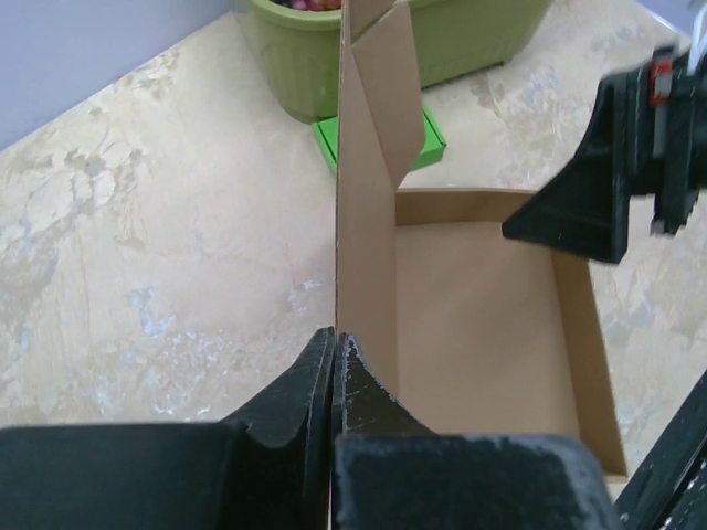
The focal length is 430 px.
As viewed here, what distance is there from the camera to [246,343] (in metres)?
0.420

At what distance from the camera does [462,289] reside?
0.449 metres

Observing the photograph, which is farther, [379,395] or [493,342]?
[493,342]

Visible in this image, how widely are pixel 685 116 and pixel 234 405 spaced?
39.3 cm

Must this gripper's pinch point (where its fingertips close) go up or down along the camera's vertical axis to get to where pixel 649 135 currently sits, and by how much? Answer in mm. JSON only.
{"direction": "up", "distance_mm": 93}

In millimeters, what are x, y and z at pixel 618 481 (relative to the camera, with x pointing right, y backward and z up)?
(217, -358, -180)

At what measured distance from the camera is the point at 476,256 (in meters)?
0.462

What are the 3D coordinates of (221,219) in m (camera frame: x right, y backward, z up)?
(-0.149, -0.462, 0.053)

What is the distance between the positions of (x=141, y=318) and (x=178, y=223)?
106mm

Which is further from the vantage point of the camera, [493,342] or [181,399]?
[493,342]

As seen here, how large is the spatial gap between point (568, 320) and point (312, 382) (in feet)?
1.329

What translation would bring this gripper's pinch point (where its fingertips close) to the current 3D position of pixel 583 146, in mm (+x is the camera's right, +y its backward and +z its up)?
(128, -80, 90)

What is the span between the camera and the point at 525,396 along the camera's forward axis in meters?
0.414

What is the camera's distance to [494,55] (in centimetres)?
51.2

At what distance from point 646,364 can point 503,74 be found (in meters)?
0.383

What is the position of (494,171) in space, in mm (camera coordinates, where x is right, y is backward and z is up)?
(156, -501, 113)

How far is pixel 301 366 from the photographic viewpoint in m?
0.108

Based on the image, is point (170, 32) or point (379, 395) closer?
point (379, 395)

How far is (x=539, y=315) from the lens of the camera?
0.443 metres

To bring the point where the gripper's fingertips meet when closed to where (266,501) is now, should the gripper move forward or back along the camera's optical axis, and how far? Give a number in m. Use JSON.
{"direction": "back", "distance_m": 0.099}

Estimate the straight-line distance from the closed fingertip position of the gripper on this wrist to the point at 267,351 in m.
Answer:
0.288

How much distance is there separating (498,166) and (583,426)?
29.2 centimetres

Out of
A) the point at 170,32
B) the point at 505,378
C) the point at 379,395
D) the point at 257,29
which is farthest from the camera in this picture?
the point at 170,32

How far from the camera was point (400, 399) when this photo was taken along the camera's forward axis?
1.340 ft

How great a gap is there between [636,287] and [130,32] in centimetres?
63.9

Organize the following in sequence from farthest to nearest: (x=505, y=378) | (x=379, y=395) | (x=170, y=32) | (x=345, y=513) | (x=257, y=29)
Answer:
(x=170, y=32)
(x=505, y=378)
(x=257, y=29)
(x=379, y=395)
(x=345, y=513)

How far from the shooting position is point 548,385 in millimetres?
419
